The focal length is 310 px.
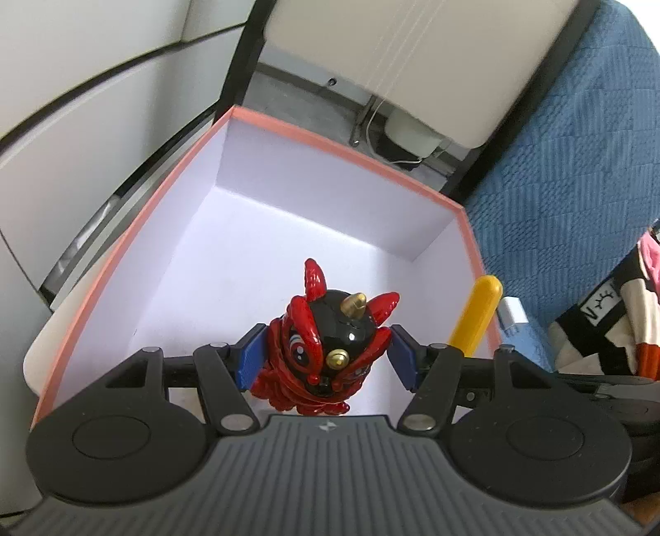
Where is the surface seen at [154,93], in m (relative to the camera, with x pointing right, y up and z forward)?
(-0.285, 0.270, 0.399)

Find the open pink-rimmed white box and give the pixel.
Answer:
[136,223]

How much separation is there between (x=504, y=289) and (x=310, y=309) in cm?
47.7

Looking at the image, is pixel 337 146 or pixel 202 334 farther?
pixel 337 146

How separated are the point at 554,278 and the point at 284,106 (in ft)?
4.97

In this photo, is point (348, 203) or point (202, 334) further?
point (348, 203)

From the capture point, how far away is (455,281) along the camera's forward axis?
351mm

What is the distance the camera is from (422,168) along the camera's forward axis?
5.544ft

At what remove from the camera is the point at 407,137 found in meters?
1.46

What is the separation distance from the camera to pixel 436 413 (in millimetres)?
63

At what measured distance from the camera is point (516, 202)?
37.4 cm

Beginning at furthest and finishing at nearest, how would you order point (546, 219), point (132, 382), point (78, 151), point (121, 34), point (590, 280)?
point (590, 280) → point (546, 219) → point (78, 151) → point (121, 34) → point (132, 382)

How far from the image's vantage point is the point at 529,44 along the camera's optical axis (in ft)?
0.80

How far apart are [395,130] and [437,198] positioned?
126.4 cm

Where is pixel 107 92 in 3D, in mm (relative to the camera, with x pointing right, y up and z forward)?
(-288, 216, 282)

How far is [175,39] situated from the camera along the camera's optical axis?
0.36m

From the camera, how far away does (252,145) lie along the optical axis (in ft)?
1.14
